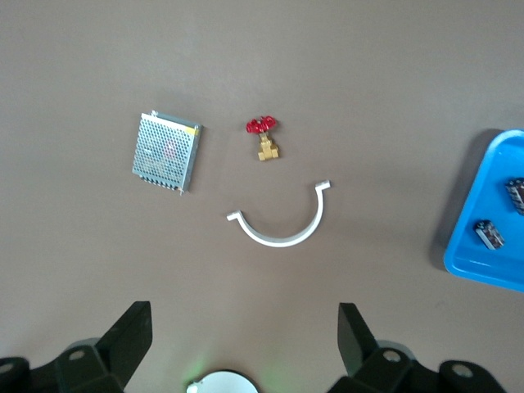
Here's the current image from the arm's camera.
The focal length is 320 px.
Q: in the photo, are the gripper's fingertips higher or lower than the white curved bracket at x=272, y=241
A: lower
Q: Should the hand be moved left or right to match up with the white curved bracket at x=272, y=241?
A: right
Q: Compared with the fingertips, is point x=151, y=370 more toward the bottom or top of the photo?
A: bottom
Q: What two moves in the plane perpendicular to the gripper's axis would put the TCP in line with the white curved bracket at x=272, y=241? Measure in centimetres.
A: 2.4 centimetres to the right, 5.6 centimetres down
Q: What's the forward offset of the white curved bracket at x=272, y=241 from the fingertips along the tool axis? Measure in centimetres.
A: roughly 43.8 centimetres
